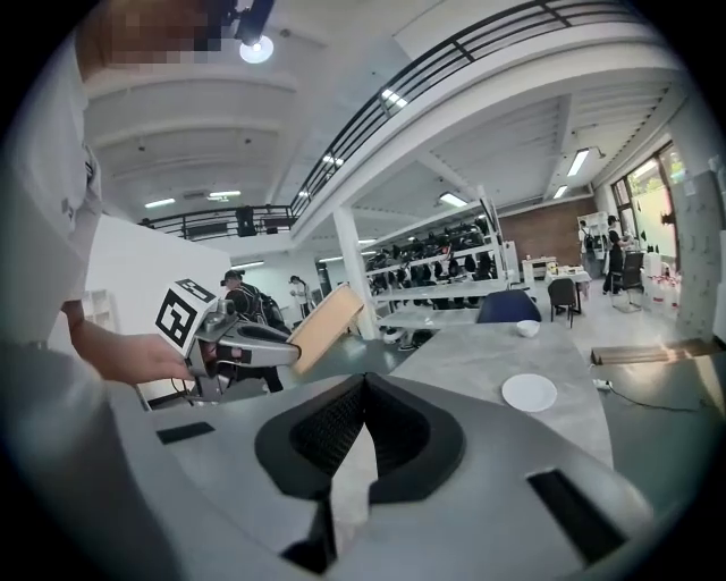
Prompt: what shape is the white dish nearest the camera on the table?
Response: it's round, though the angle makes it look like an oval.

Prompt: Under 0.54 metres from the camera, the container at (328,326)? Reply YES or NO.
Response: YES.

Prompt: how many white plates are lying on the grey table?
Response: there's one white plate on the table.

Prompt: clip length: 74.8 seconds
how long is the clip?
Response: 74.8 seconds

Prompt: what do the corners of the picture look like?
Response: they're dark, with the fisheye view fading to black there.

